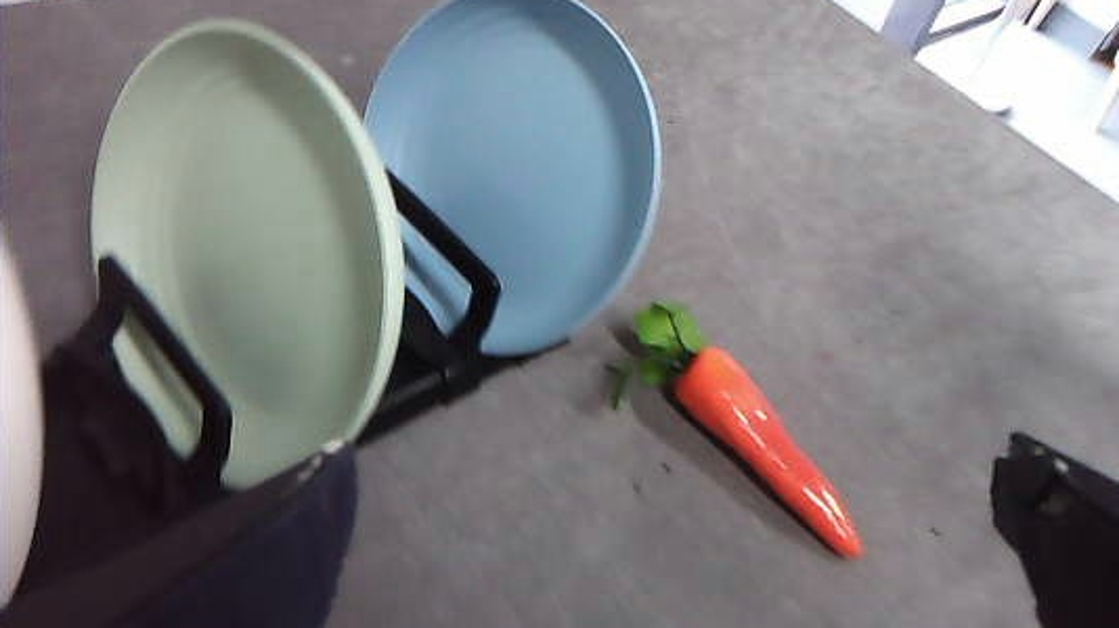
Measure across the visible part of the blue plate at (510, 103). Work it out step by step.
Physical size ≈ 19.0 cm
Edge pixels: (452, 1), (608, 300)
Size in pixels = √((608 - 452)² + (300 - 1)²) = 337 px
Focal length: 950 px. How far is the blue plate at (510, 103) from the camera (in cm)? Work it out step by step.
Distance = focal length · physical size / size in pixels = 950 · 19.0 / 337 = 53.6 cm
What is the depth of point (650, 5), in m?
0.919
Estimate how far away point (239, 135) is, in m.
0.434
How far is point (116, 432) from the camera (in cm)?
43.2
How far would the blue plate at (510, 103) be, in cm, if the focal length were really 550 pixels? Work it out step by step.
Distance = focal length · physical size / size in pixels = 550 · 19.0 / 337 = 31.0 cm
